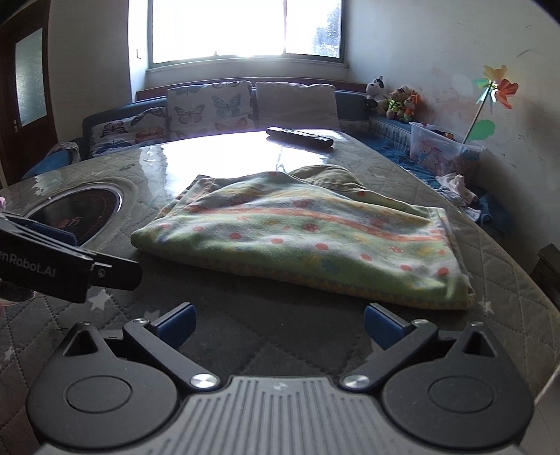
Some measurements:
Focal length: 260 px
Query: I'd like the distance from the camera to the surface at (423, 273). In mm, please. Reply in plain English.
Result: The range from the camera to the surface at (423, 273) is 185 mm.
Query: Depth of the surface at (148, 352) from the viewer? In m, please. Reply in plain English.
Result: The camera sees the surface at (148, 352) at a depth of 0.067 m.
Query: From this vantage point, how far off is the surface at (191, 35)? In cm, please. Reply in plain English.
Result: The camera sees the surface at (191, 35) at a depth of 188.6 cm.
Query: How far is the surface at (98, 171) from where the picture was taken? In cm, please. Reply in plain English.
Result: The camera sees the surface at (98, 171) at a depth of 43.5 cm.
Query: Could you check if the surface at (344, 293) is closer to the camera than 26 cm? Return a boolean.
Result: true
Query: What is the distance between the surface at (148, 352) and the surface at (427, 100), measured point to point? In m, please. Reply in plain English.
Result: The direct distance between the surface at (148, 352) and the surface at (427, 100) works out to 2.023 m.
